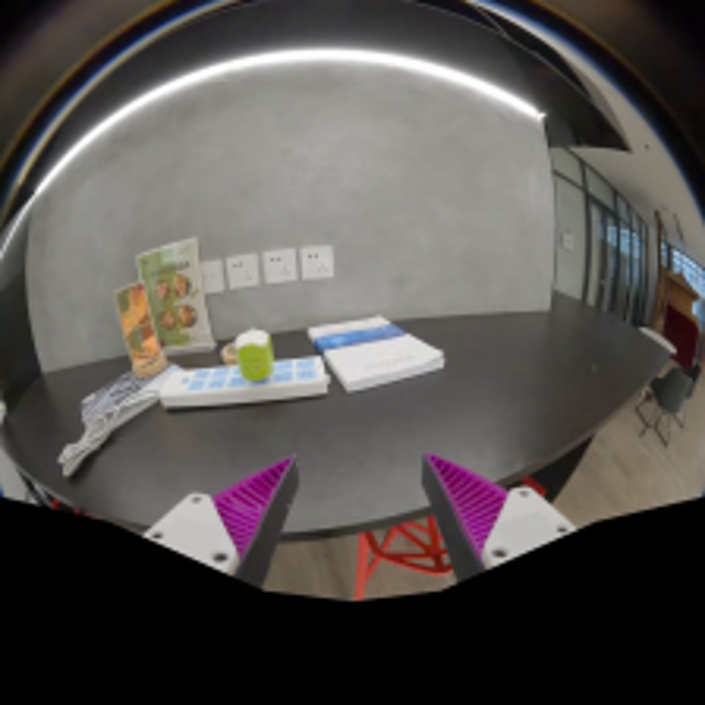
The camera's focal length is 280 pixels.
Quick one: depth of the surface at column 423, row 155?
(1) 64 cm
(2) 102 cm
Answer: (1)
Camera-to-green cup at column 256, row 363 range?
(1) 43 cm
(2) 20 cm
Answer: (1)
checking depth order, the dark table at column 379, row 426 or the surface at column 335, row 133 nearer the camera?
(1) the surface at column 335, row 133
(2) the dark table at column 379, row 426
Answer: (2)
